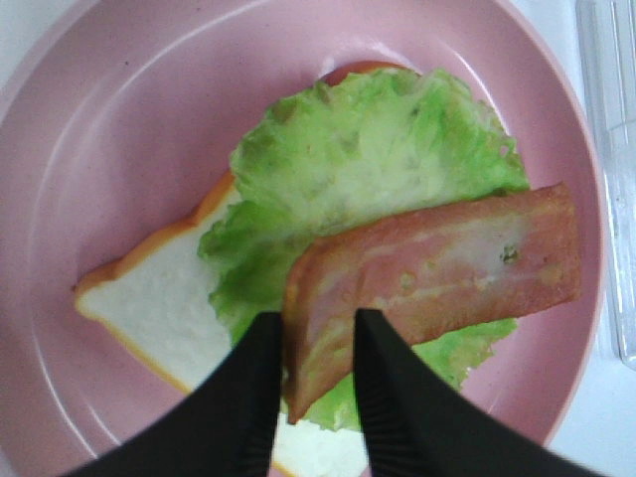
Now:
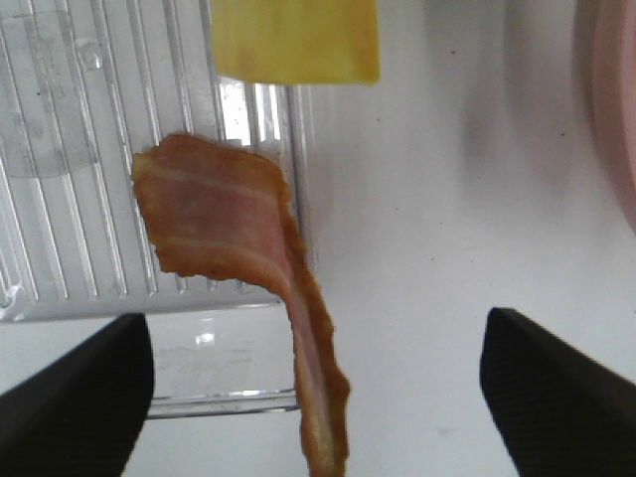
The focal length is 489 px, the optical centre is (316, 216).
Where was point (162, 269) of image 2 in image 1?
out of view
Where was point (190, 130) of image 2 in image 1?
out of view
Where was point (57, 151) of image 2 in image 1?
out of view
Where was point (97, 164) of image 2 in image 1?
out of view
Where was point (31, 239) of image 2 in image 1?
out of view
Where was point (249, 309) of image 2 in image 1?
out of view
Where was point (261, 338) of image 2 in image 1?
out of view
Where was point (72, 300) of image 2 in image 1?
out of view
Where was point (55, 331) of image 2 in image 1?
out of view
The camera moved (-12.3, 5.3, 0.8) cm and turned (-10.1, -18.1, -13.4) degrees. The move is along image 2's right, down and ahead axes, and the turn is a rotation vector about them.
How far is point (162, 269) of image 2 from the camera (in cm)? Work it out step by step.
Same point in image 1: out of view, so can't triangulate
Depth by eye ~ 17.6 cm
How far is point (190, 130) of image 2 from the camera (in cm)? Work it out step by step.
Same point in image 1: out of view, so can't triangulate
Depth by eye ~ 16.6 cm
